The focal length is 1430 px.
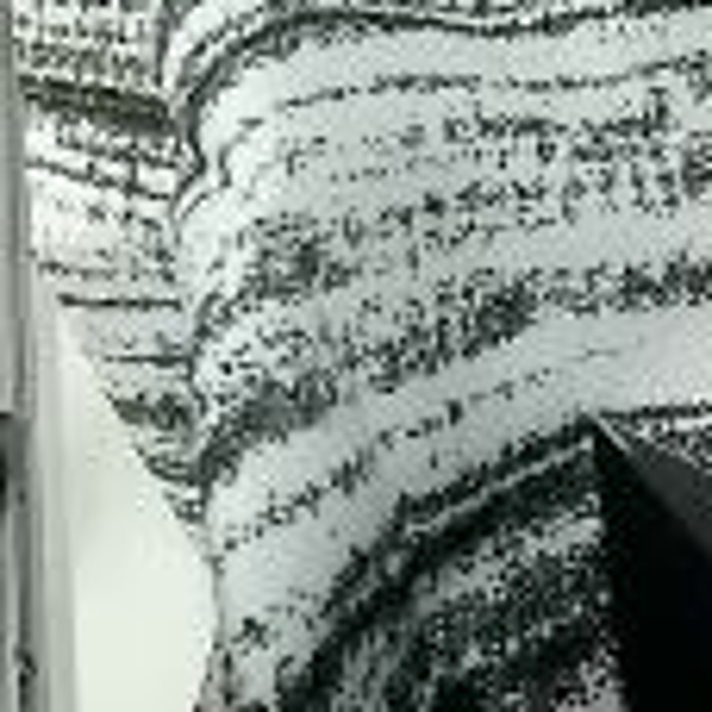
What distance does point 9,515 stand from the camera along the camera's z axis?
0.466 feet

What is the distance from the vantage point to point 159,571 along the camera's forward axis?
1.506 ft

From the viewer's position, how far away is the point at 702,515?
12.9 centimetres

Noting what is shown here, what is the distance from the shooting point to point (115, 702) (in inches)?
17.45

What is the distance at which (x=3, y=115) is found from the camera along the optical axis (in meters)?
0.631

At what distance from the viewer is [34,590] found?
0.490 feet

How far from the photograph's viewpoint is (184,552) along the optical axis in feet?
1.498

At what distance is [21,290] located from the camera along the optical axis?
0.573 metres
